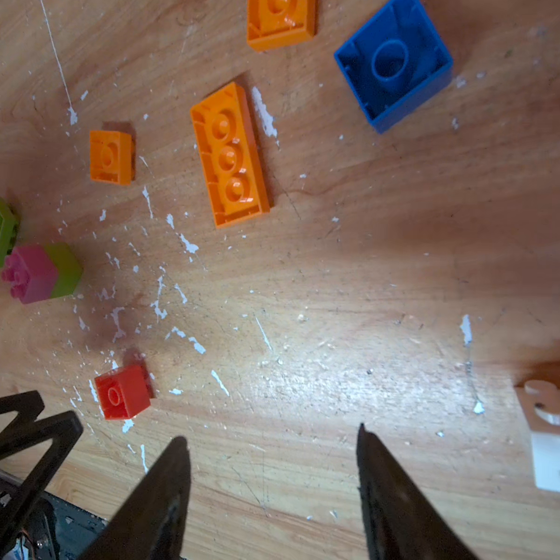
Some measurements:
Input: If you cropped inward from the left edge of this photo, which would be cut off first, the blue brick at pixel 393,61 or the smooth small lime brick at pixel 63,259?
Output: the smooth small lime brick
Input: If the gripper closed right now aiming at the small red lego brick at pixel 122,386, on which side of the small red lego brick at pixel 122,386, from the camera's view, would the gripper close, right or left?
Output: right
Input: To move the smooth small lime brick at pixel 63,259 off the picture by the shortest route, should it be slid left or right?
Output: left
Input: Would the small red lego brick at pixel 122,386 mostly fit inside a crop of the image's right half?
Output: no
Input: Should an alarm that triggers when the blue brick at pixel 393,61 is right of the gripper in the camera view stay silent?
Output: no
